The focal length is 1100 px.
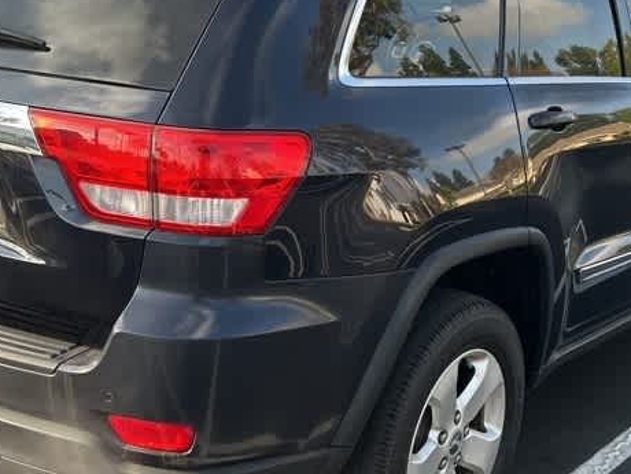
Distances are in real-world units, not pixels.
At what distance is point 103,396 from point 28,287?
327mm

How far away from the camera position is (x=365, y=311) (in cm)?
255

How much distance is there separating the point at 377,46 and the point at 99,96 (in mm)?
714

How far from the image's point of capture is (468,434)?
3124 mm

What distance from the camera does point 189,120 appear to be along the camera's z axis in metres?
2.28

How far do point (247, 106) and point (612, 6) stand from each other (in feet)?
6.48

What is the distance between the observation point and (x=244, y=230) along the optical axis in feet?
7.61

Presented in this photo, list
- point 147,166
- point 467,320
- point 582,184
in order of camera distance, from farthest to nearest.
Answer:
point 582,184 > point 467,320 > point 147,166

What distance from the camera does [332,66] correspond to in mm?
2520

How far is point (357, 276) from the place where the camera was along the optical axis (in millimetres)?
2521

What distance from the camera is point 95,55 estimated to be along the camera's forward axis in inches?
96.4

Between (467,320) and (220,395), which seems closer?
(220,395)

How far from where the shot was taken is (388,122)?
262 cm

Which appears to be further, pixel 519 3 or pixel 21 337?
pixel 519 3

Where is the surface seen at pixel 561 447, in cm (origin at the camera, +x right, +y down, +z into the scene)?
(90, 77, 399)

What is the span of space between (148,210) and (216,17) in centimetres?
45

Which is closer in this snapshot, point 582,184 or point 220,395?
point 220,395

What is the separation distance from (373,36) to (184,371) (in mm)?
955

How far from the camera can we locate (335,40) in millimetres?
2545

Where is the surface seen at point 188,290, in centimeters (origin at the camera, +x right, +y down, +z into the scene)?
(-27, 11, 230)

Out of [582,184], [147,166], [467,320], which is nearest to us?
[147,166]

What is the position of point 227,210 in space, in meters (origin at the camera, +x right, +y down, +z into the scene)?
(-0.18, -0.05, 2.30)

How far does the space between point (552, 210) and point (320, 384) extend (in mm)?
1085
